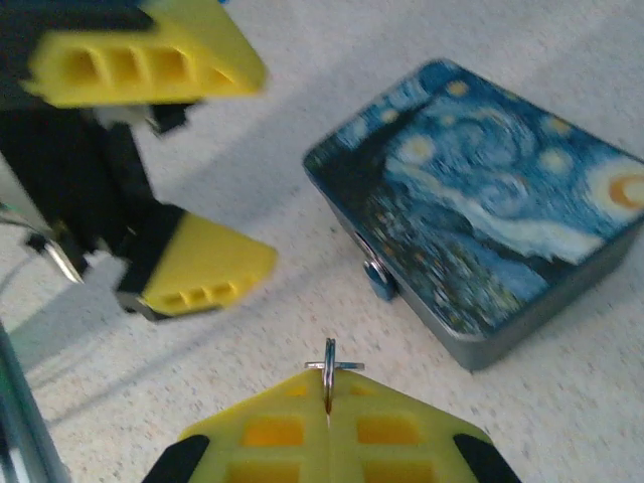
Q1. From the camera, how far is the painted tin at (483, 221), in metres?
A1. 0.206 m

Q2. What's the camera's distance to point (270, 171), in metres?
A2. 0.395 m

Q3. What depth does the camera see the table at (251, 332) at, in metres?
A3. 0.310 m

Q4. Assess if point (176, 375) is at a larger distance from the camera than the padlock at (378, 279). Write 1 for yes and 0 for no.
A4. 1

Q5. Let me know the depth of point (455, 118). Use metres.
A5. 0.247 m

